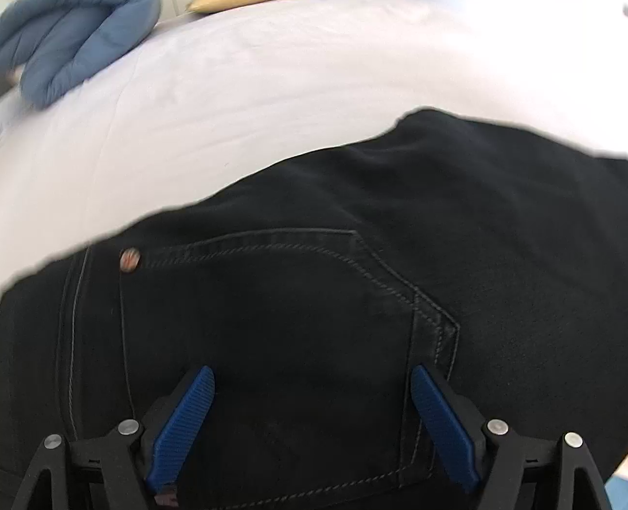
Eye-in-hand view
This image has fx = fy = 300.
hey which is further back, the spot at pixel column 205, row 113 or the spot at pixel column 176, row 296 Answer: the spot at pixel column 205, row 113
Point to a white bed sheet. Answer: column 261, row 94
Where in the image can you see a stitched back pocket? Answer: column 286, row 318
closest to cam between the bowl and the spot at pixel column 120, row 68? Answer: no bowl in this image
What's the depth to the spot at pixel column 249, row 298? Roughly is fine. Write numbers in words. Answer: twelve centimetres
